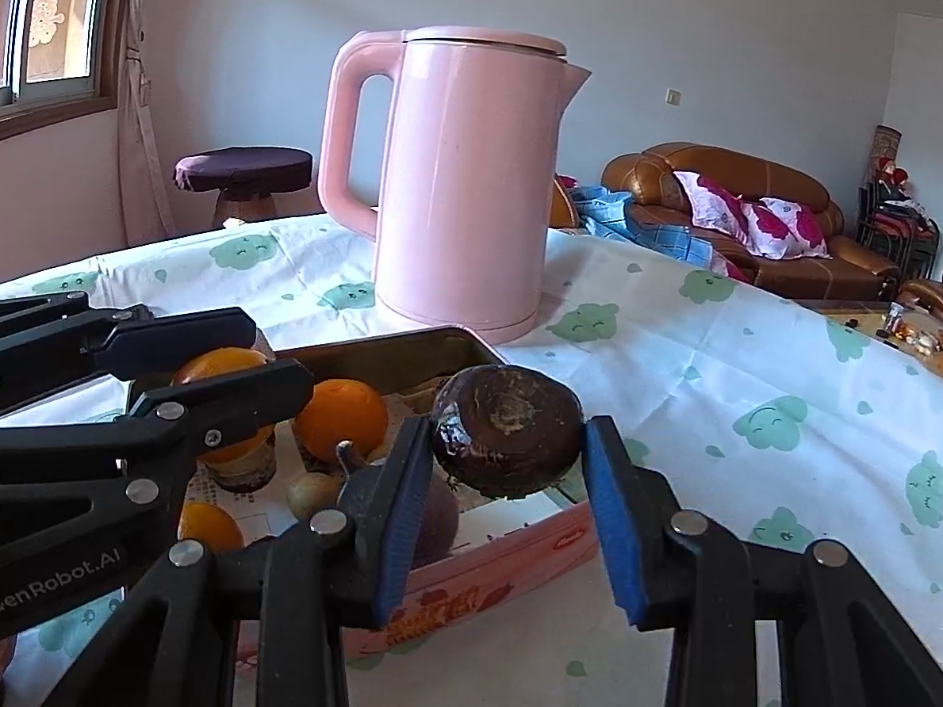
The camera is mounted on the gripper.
narrower than 3 in, the dark brown wrinkled fruit at (504, 424)?
A: Yes
B: No
Answer:
A: Yes
Nearer to camera: the white cloth at (539, 689), or the tall pink kettle at (456, 231)?
A: the white cloth
B: the tall pink kettle
Answer:
A: the white cloth
Find the distance between the dark brown wrinkled fruit at (504, 424) and the tall pink kettle at (456, 231).
A: 9.5 in
B: 5.5 in
Answer:
A: 9.5 in
